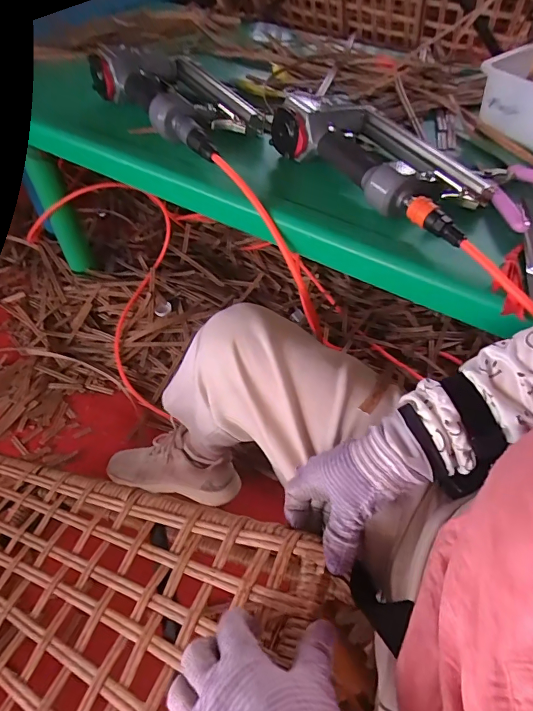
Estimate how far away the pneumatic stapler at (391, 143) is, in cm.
48.5
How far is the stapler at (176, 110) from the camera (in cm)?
57.4
